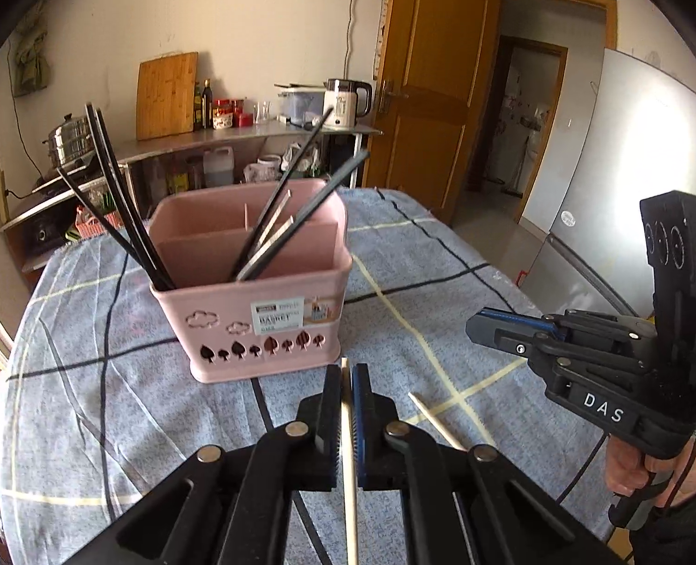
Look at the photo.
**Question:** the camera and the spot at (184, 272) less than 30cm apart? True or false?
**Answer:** true

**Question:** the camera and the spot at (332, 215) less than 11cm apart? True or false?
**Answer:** false

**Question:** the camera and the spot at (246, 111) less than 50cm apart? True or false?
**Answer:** false

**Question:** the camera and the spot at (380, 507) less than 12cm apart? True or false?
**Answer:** false

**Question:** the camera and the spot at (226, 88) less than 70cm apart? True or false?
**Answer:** false

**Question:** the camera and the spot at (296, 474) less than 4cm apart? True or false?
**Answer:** false

